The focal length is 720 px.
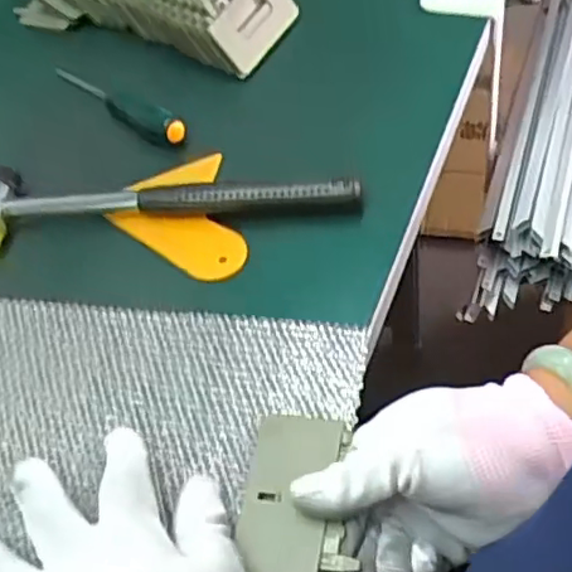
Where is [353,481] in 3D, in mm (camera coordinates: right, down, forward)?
(29, 84, 304)

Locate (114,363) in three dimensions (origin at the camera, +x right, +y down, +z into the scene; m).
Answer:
(-0.091, 0.042, 0.399)

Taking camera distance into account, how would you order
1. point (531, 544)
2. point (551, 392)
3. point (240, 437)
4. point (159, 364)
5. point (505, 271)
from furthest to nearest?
point (505, 271) → point (159, 364) → point (240, 437) → point (551, 392) → point (531, 544)

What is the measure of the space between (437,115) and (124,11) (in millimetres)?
251

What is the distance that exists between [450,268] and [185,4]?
862 mm

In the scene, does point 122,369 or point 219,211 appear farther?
point 219,211

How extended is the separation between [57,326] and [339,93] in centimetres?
30.8

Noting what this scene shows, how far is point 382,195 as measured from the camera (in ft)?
2.132

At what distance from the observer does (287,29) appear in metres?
0.574

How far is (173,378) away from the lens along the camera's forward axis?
386 mm

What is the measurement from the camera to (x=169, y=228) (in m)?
0.454

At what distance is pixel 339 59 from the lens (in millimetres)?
585

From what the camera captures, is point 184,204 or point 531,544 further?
point 184,204

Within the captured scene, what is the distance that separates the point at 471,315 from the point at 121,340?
30.4 cm

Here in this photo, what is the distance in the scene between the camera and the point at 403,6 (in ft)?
1.866

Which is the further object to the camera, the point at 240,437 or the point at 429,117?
the point at 429,117

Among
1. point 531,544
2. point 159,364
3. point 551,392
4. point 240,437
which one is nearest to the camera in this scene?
point 531,544

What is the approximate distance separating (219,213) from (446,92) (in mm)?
243

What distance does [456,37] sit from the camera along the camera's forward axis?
558mm

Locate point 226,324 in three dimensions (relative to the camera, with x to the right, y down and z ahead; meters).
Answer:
(-0.032, 0.021, 0.396)

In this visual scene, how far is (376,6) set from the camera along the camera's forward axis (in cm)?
58.0

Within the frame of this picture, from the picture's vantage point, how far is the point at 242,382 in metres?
0.377

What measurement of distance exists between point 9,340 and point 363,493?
0.222 m
